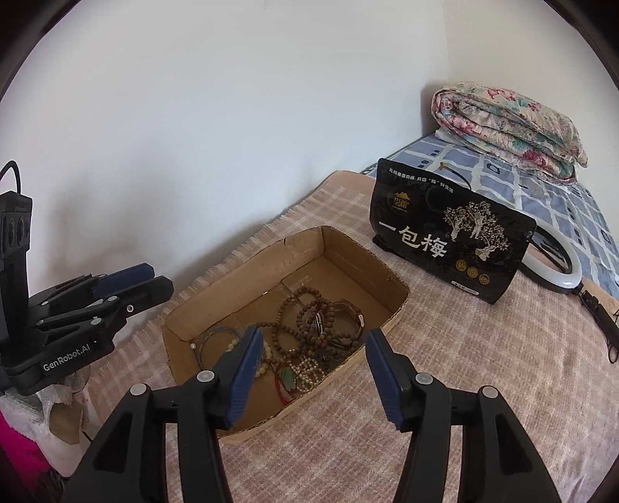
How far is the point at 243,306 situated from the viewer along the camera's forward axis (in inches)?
12.90

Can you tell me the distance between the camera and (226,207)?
1.279 feet

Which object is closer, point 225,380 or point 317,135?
point 225,380

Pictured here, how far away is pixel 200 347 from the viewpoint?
11.30 inches

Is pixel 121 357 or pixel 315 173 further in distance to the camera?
pixel 315 173

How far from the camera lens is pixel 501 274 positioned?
239mm

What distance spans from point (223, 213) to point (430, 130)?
3.589 feet

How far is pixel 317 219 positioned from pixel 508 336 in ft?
1.290

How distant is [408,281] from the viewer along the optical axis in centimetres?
33.0

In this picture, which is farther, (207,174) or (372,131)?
(372,131)

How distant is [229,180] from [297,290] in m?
0.222

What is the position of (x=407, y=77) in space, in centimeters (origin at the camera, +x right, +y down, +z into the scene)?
(35.4, -70.0, 60.6)

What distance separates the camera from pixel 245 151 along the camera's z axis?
364 millimetres

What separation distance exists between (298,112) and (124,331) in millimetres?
526

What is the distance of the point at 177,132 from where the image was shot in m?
0.261

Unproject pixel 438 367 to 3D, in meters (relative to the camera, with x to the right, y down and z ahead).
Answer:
(0.152, 0.118, 0.236)

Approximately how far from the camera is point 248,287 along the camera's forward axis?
319mm
